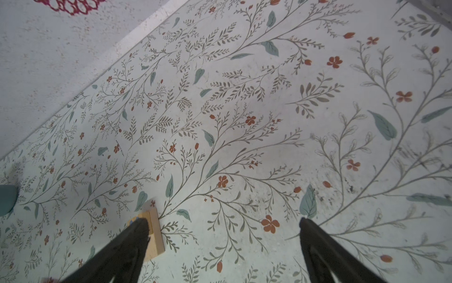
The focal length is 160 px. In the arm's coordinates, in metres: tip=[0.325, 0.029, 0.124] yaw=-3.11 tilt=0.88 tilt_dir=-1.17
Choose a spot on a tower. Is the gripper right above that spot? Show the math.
Tower: at (154, 233)
Spot straight below the gripper: (260, 212)
Offset right in the picture ~ -0.149 m
Offset up in the picture ~ -0.027 m
Picture right, in the arm's axes = (cos(yaw), sin(yaw)) = (cos(-3.11), sin(-3.11)) = (-1.000, -0.032)
Picture up, in the arm's axes = (-sin(yaw), cos(yaw)) = (0.032, -1.000)
Move = offset right * picture right + offset up * picture up = -0.149 * (-1.000, -0.032) + (-0.027) * (0.032, -1.000) = (0.148, 0.032) m
New position = tip + move = (0.325, 0.029) + (0.148, 0.032) = (0.473, 0.061) m
Distance to move = sqrt(0.148**2 + 0.032**2) = 0.151 m
Lined up (within 0.02 m)? 0.151 >= 0.02, so no
